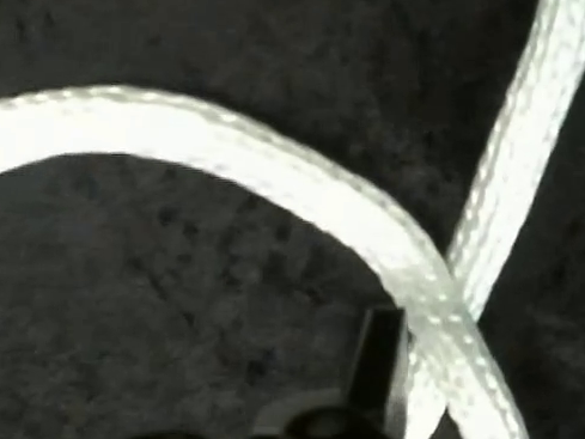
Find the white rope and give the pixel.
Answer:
(104,122)

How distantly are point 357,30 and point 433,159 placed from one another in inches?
1.29

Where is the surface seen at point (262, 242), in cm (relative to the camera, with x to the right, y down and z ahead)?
(-0.6, 0.5, 21.1)

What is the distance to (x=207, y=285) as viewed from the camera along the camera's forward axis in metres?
0.217

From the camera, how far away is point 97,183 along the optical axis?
212mm

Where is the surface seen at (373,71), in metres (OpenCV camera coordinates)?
(0.018, -0.032, 0.190)

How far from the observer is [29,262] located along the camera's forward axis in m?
0.222

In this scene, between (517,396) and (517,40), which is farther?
(517,396)

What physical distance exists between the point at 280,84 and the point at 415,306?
0.057 m

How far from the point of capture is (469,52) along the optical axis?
0.184 metres

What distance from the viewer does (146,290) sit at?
8.65 inches

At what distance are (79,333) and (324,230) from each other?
2.74 inches

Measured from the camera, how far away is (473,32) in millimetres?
183

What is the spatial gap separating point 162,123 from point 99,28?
2.4 centimetres

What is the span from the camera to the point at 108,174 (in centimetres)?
21.1

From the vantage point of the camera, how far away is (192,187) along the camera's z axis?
0.208 metres

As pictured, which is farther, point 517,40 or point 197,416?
point 197,416

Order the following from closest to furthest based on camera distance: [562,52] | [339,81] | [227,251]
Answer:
[562,52] < [339,81] < [227,251]
